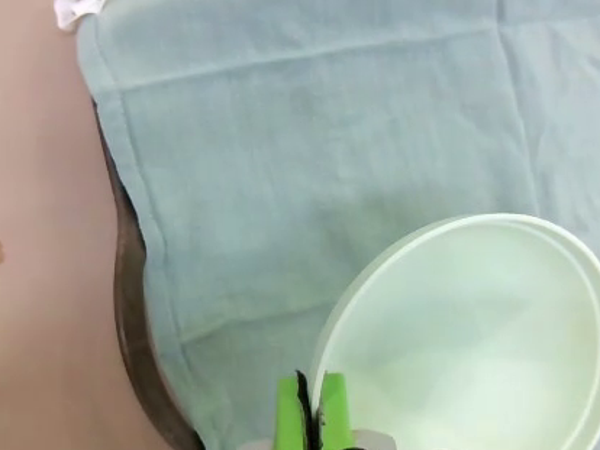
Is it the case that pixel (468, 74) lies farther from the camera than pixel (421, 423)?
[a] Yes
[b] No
a
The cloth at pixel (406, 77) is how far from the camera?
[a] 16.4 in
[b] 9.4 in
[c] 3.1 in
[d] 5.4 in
b
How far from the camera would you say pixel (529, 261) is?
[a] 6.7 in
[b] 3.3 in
a
